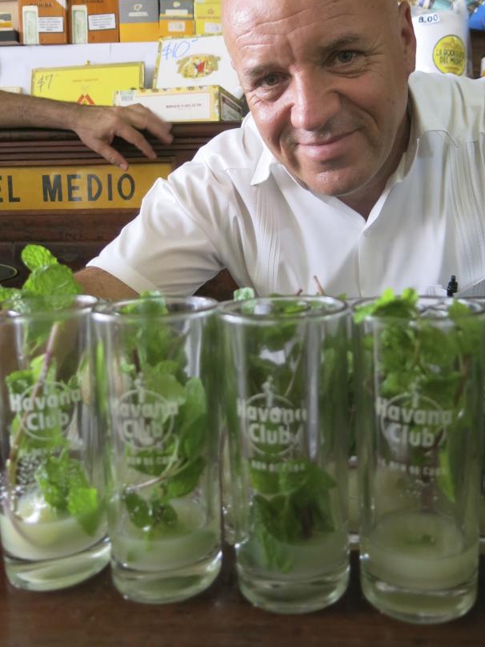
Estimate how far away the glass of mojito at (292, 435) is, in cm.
41.1
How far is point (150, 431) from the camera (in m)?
0.429
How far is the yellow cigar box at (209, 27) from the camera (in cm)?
205.9
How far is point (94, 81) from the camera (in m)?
2.090
